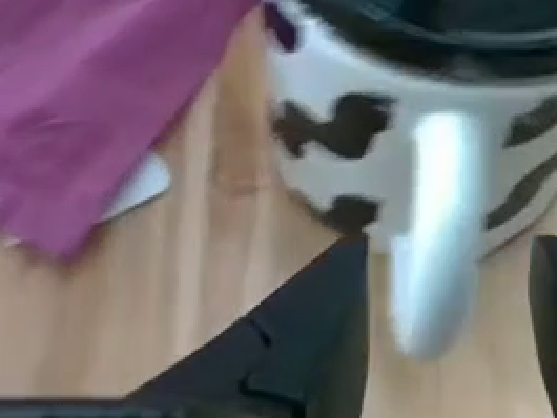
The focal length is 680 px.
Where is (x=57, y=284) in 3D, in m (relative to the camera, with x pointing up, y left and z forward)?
(-0.020, 0.059, 0.203)

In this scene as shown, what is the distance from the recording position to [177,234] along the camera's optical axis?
0.211 meters

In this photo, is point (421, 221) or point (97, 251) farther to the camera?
point (97, 251)

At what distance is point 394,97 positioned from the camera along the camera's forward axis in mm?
137

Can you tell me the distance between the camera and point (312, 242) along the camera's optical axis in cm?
20.5

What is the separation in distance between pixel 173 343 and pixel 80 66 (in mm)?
96

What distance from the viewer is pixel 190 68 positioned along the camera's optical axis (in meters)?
0.238

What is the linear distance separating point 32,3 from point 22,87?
35 millimetres

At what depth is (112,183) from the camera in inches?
8.47

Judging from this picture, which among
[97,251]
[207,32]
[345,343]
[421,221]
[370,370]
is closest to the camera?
[345,343]

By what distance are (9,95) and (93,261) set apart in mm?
64

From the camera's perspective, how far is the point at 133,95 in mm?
228

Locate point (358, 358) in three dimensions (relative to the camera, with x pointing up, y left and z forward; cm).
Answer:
(-2.0, -1.1, 9.1)

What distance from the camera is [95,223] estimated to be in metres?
0.211

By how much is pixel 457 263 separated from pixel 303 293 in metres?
0.059

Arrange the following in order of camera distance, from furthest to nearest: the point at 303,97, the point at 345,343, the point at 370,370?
the point at 370,370 > the point at 303,97 > the point at 345,343

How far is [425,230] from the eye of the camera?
5.32 inches

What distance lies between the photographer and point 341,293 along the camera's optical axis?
8.3 centimetres

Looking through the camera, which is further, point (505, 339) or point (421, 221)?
point (505, 339)

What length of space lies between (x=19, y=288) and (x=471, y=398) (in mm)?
126

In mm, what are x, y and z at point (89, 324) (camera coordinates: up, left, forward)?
(-30, 49, 197)

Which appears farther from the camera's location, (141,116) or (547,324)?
(141,116)

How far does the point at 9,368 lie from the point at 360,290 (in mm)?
130
